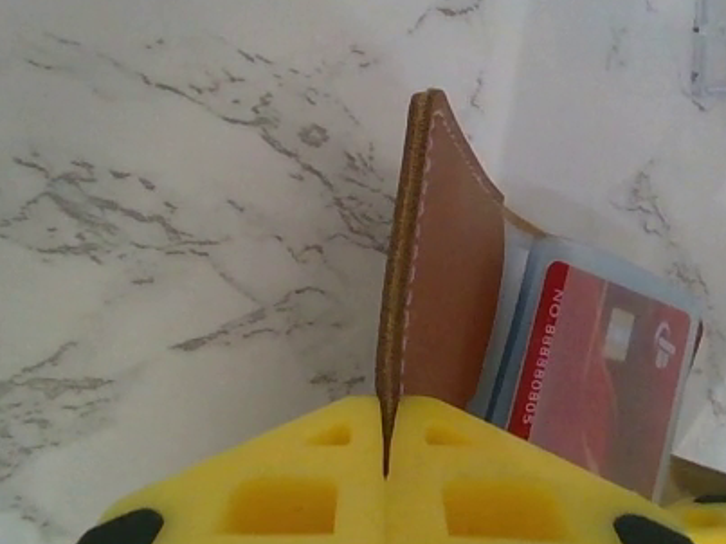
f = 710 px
Prompt: Say whether point 114,208 is located less than 200 millimeters from the camera that shot this.
Response: Yes.

Prompt: i need the depth for point 87,458
Response: 105 millimeters.

Prompt: is the camera less than 240 millimeters away from point 258,370
Response: Yes.

Prompt: Which sits in front relative to the camera, point 197,155 or point 458,89?
Response: Point 197,155.

Prompt: the depth at point 377,26?
Response: 124 millimeters.

Prompt: Let me know the depth of point 303,353.
Response: 127 millimeters.

